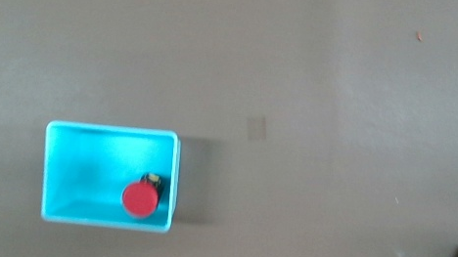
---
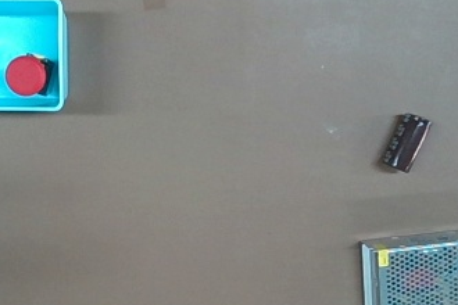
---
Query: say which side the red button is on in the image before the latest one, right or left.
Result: Left
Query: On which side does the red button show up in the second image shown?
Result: Left
